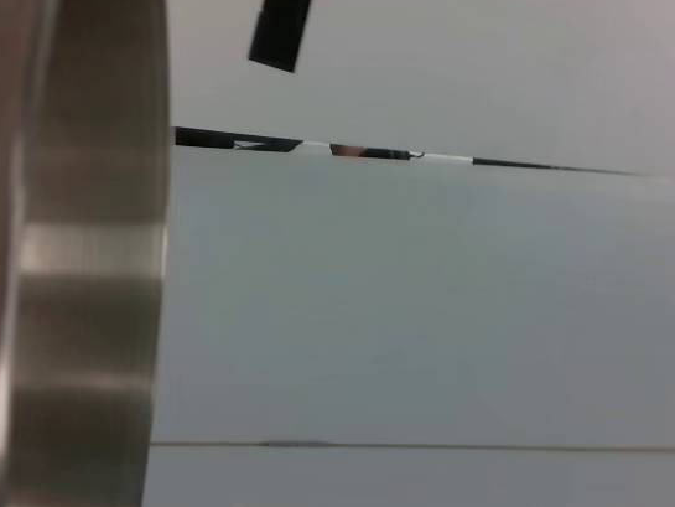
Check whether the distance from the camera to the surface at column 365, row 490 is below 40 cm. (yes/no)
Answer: no
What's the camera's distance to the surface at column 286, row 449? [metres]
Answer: Estimated at 0.549 m.
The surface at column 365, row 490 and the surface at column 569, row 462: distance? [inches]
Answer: ~6.2 in
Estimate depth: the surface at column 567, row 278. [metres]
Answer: That's 0.723 m.
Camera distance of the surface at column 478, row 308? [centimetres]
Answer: It's about 67.9 cm away.
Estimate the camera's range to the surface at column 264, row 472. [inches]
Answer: That's 21.0 in.
